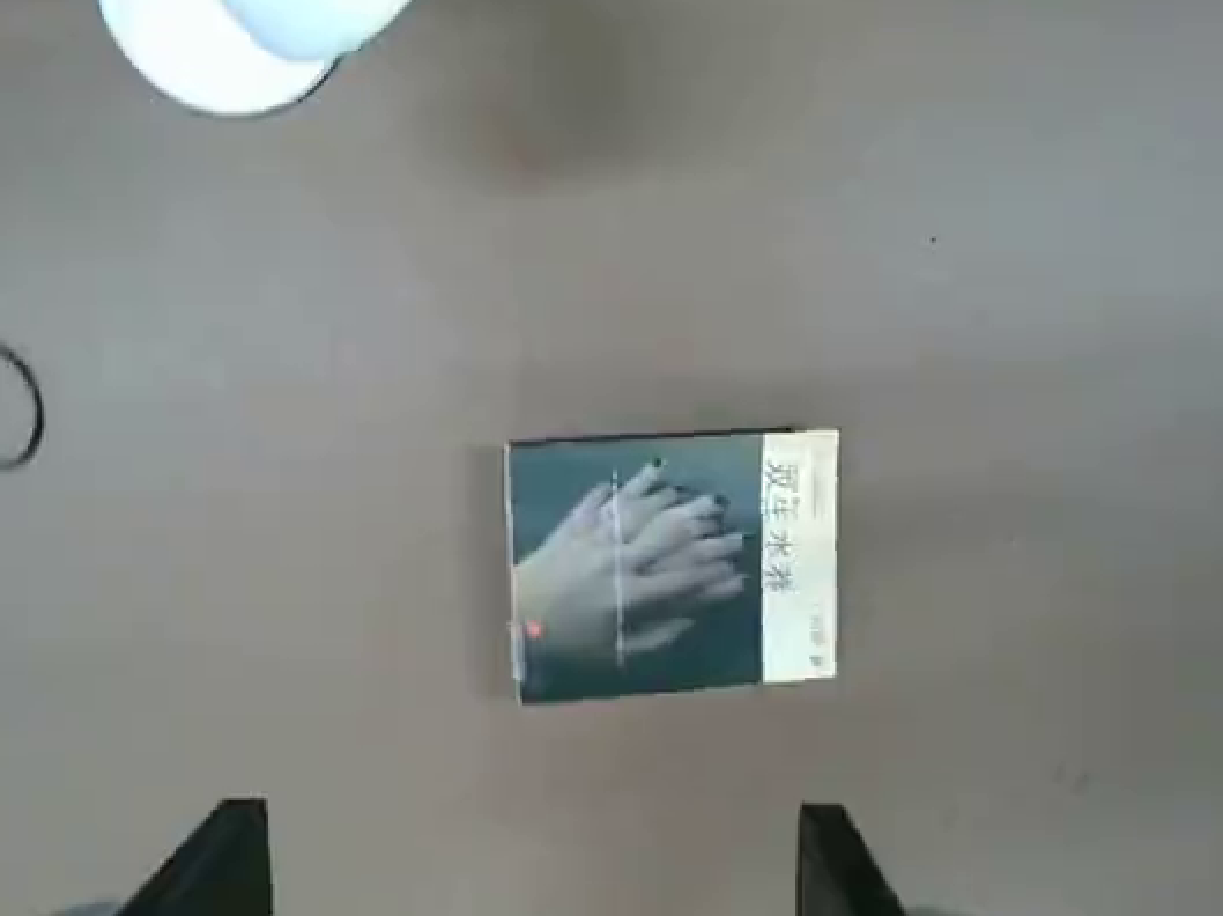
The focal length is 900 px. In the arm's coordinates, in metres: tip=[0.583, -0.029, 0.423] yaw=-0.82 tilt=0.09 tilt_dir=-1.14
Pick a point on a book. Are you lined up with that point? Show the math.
Book: at (673, 565)
Going straight down, the gripper lands at: (528, 510)
Error right in the picture ≈ 0.090 m
Error up in the picture ≈ -0.036 m
Picture right, in the arm's axes = (cos(yaw), sin(yaw)) = (cos(-0.82), sin(-0.82)) = (0.682, -0.731)
Picture up, in the arm's axes = (-sin(yaw), cos(yaw)) = (0.731, 0.682)
Move = error right × picture right + error up × picture up = 0.090 × (0.682, -0.731) + (-0.036) × (0.731, 0.682) = (0.035, -0.090) m
Goal = tip + move = (0.583, -0.029) + (0.035, -0.090) = (0.618, -0.119) m
Distance to move = √(0.035² + (-0.090)²) = 0.097 m
Lined up (within 0.02 m)? 0.097 ≥ 0.02, so no
